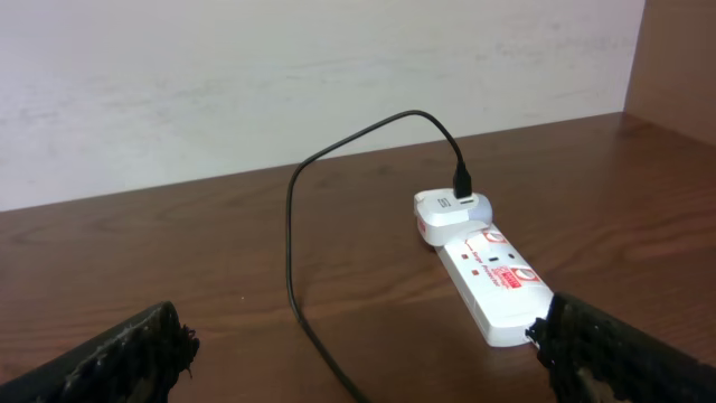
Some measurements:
Work out which of the spot at pixel [28, 120] and the spot at pixel [27, 281] is closer to the camera.
spot at pixel [27, 281]
Which one is more in the foreground, the spot at pixel [424, 359] or the spot at pixel [431, 127]?
spot at pixel [424, 359]
So how far away from us is the spot at pixel [327, 221] in this picture, in centimetres? Leave out the unit.
45.5
The spot at pixel [137, 255] to the spot at pixel [424, 359], how far, in centimetres? Leave out the unit.
36.4
I want the one farther from the camera, the spot at pixel [690, 335] or the spot at pixel [137, 255].
spot at pixel [137, 255]
